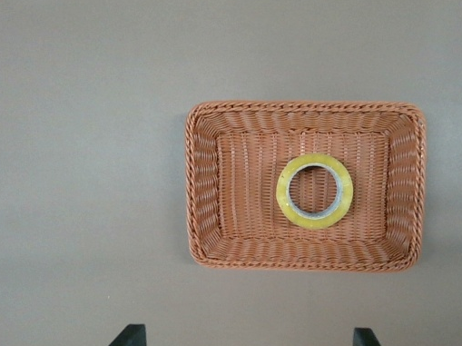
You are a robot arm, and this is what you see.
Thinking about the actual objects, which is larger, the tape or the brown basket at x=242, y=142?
brown basket

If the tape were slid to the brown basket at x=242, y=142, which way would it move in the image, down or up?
up

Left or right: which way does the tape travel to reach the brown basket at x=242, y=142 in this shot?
left

